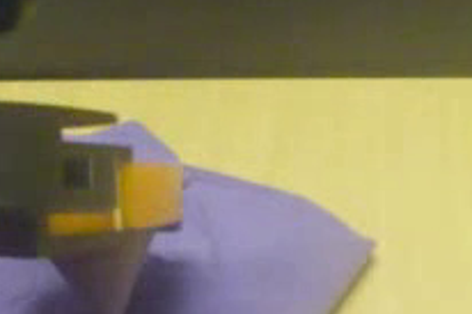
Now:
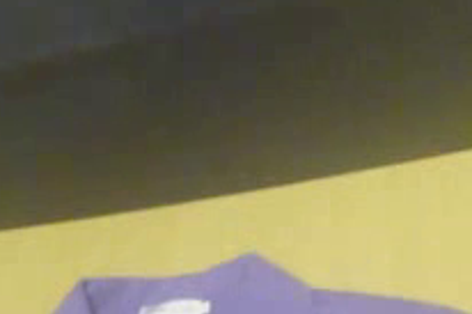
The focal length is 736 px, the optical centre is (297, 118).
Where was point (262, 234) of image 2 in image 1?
[150, 111]
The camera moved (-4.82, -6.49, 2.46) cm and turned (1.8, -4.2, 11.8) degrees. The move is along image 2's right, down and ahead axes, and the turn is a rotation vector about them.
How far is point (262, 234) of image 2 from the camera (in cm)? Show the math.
Match in image 1: (150, 111)
Lens distortion: too large to triangulate
Estimated depth ≈ 58.9 cm
